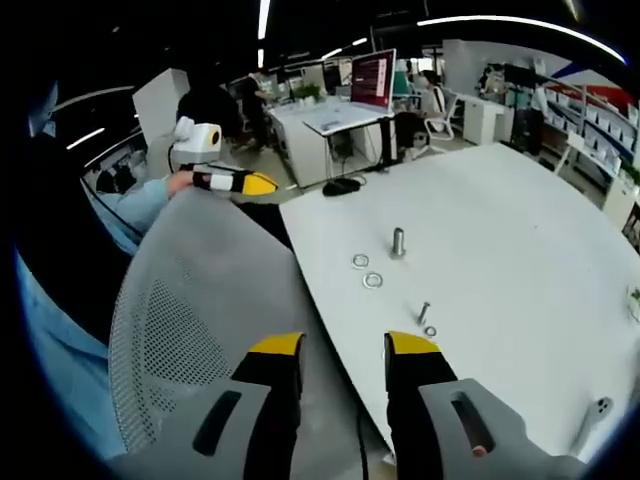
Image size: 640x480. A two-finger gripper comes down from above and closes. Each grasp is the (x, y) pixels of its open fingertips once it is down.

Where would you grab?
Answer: [[384, 247], [411, 238]]

